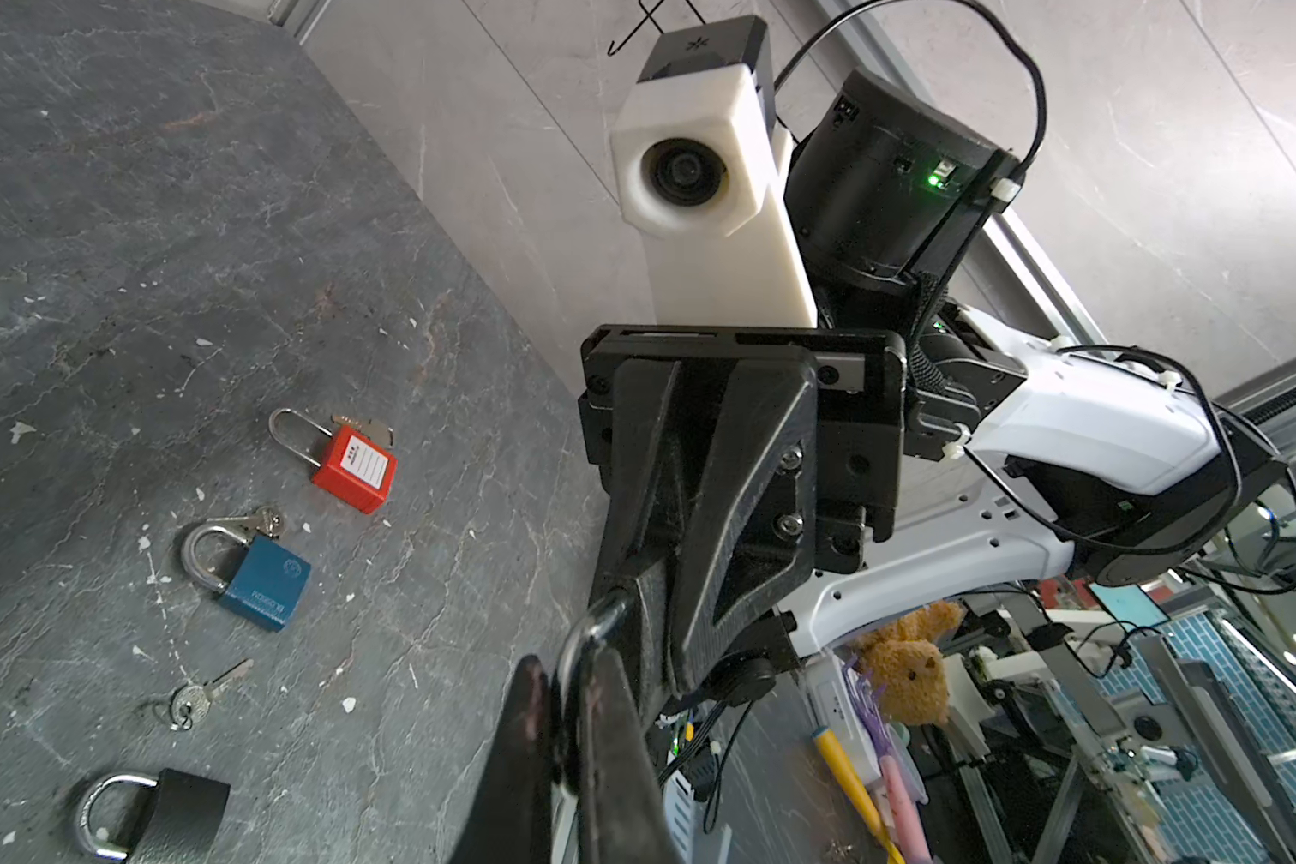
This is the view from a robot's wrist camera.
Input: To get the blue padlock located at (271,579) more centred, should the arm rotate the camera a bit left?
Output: yes
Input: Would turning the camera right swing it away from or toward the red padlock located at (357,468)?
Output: away from
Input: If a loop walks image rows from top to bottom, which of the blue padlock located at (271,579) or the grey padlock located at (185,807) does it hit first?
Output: the blue padlock
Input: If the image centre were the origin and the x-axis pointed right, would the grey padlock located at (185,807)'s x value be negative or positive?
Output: negative
